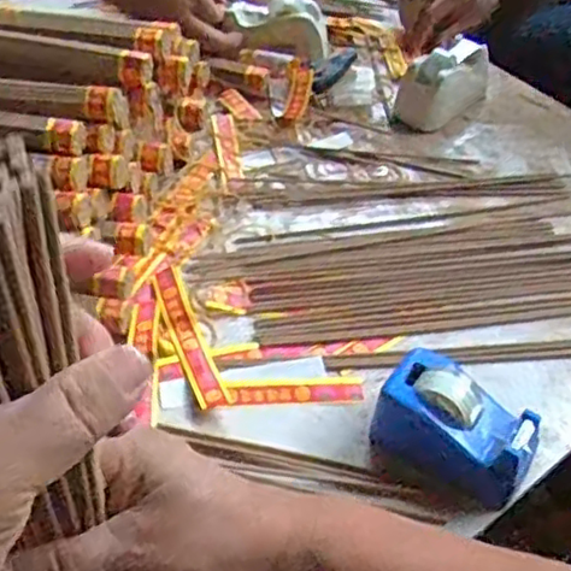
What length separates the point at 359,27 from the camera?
0.90 meters

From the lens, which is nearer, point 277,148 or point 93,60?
point 93,60

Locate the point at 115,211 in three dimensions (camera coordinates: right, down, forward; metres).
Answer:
(-0.130, -0.057, 0.593)

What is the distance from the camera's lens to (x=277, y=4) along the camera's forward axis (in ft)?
2.66

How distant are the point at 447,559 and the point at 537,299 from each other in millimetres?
350

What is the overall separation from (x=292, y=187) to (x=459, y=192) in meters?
0.16

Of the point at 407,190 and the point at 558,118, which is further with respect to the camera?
the point at 558,118

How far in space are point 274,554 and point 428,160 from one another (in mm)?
516

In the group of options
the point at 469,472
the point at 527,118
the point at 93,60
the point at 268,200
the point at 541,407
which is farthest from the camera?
the point at 527,118

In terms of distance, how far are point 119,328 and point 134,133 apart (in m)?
0.17

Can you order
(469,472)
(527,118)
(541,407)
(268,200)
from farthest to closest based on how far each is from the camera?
(527,118) > (268,200) > (541,407) > (469,472)

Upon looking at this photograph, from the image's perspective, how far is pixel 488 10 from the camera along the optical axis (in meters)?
0.90

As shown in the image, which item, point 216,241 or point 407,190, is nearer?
point 216,241

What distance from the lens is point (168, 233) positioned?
634 millimetres

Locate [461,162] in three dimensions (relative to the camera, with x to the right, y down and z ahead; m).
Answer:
(0.171, -0.120, 0.738)

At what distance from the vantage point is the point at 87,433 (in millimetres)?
212

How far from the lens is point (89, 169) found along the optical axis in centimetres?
57.1

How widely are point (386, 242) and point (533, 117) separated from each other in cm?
26.8

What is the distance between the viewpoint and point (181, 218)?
64.8cm

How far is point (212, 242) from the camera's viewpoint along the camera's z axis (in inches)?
24.90

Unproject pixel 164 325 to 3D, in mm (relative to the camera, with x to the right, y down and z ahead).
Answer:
(-87, 29, 560)

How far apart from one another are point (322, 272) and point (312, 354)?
8.7 centimetres

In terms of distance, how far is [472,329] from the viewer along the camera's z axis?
58.3cm
